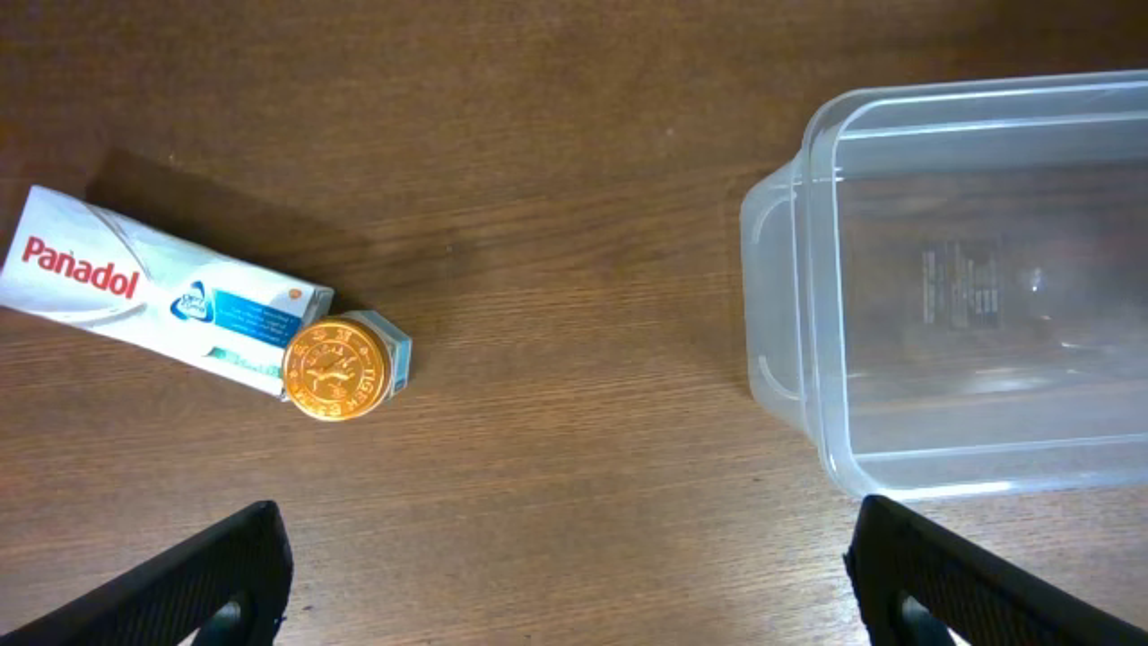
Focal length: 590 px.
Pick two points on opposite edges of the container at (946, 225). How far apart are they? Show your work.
True size ≈ 13.1 cm
Opposite edges: (940, 85), (962, 494)
Size in pixels = √((962 - 940)² + (494 - 85)²) = 410 px
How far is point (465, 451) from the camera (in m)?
0.275
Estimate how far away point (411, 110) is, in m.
0.268
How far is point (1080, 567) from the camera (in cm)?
30.0
